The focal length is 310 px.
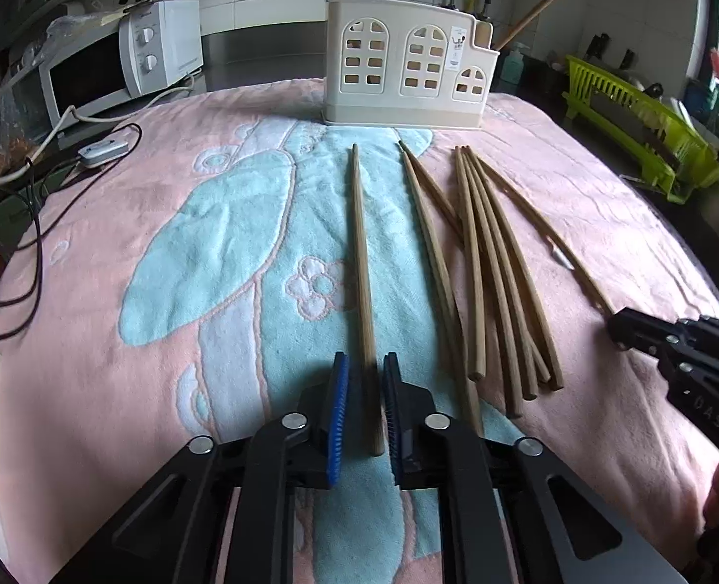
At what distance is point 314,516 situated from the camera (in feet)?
0.300

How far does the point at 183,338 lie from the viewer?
0.132 metres

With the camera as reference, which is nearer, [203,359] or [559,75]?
[203,359]

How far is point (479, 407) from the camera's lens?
119mm

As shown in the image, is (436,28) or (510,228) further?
(436,28)

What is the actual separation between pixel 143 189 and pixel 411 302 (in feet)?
0.799

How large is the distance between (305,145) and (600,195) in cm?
32.5

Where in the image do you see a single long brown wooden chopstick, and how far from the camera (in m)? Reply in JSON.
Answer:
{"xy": [359, 267], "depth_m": 0.163}

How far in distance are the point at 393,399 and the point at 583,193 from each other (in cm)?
31.6

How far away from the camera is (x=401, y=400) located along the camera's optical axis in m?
0.084

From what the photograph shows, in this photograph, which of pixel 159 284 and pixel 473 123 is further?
pixel 473 123

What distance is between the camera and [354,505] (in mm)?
95

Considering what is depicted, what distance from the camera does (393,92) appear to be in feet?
0.879

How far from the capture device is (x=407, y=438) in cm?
6.9

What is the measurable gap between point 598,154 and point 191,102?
0.750 m

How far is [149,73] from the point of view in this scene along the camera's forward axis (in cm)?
44.7

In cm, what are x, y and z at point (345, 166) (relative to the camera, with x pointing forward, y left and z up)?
(23.2, 1.2, 10.1)

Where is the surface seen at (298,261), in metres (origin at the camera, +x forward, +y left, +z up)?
(0.168, 0.034, 0.017)
